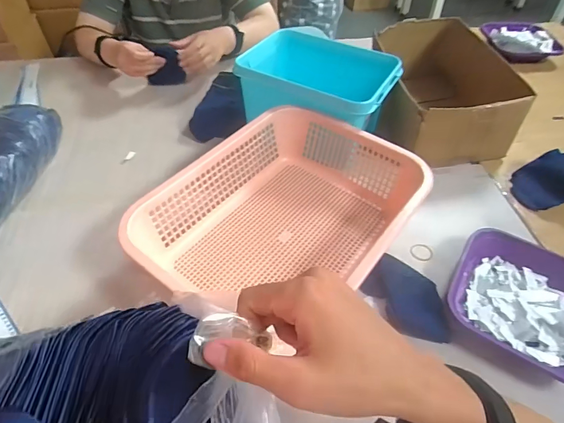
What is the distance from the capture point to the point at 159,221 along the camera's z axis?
0.539m

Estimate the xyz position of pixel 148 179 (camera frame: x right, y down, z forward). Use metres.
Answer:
(-0.248, -0.060, 0.699)

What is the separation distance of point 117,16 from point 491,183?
110.4 centimetres

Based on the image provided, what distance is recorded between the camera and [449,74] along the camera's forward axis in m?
0.852

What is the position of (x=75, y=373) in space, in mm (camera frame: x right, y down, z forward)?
(-196, 154, 357)

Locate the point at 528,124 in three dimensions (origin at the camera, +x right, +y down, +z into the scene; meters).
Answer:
(0.597, -0.210, 0.912)

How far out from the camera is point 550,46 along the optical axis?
105.5cm

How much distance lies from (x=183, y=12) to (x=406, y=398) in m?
1.252

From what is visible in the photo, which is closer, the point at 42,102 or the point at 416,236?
the point at 416,236

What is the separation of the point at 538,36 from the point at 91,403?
1365 millimetres

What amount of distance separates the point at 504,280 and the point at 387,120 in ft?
1.277

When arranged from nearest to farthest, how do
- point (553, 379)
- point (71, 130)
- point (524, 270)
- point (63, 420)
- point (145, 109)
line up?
point (63, 420) → point (553, 379) → point (524, 270) → point (71, 130) → point (145, 109)

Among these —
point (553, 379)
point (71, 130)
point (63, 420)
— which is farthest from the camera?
point (71, 130)

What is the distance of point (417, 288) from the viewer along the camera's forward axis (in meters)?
0.532

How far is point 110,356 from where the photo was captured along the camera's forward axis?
35.0cm

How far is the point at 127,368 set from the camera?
0.332 meters

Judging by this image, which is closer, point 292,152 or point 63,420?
point 63,420

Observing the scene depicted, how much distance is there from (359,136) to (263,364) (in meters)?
0.491

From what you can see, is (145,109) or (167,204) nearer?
(167,204)

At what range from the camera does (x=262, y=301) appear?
23.0 cm

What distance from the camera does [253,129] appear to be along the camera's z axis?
63.6cm

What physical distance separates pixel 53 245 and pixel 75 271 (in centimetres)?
7.1

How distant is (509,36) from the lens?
1089 mm
